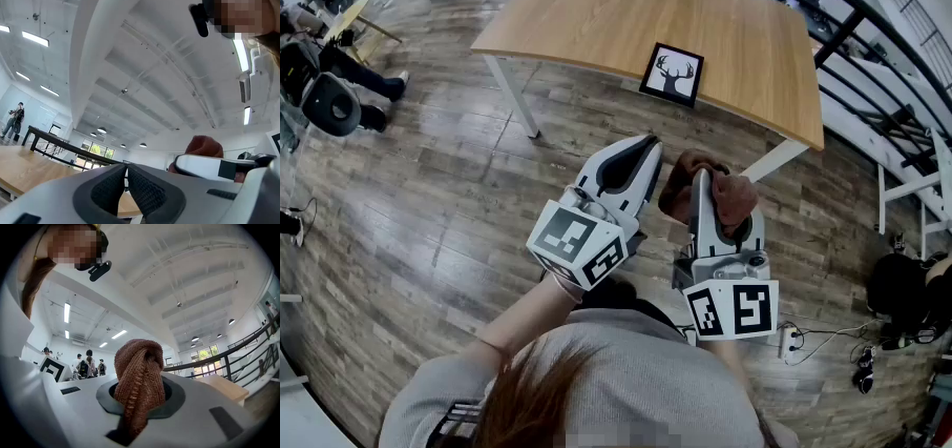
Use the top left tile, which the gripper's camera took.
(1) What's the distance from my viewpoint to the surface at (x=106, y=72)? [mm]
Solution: 3231 mm
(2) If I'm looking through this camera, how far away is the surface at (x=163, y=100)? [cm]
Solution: 371 cm
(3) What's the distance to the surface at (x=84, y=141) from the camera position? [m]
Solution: 6.75 m
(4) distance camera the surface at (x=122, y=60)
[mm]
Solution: 2649 mm
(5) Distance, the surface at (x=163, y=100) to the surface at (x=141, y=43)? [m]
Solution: 2.33 m
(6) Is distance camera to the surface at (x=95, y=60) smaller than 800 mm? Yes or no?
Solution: no
